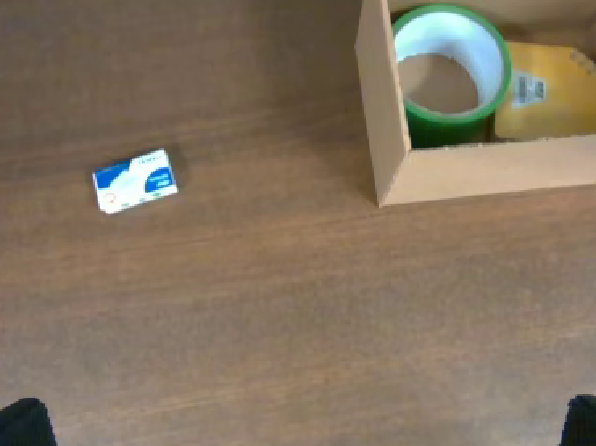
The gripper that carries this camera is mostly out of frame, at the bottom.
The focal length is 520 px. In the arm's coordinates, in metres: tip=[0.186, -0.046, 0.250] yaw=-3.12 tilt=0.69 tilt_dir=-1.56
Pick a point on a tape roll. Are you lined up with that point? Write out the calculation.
Tape roll: pixel (440, 29)
Going straight down, the gripper lands at: (309, 380)
Error right in the picture: about 0.089 m
Error up in the picture: about 0.244 m
Picture right, in the arm's axes = (cos(yaw), sin(yaw)) = (cos(-3.12), sin(-3.12)) = (-1.000, -0.022)
Picture up, in the arm's axes = (-sin(yaw), cos(yaw)) = (0.022, -1.000)
Move = error right * picture right + error up * picture up = 0.089 * (-1.000, -0.022) + 0.244 * (0.022, -1.000) = (-0.084, -0.246) m
Target = tip + move = (0.186, -0.046) + (-0.084, -0.246) = (0.102, -0.292) m
Length of the move = sqrt((-0.084)^2 + (-0.246)^2) = 0.260 m
Lined up (within 0.02 m)? 0.260 >= 0.02, so no
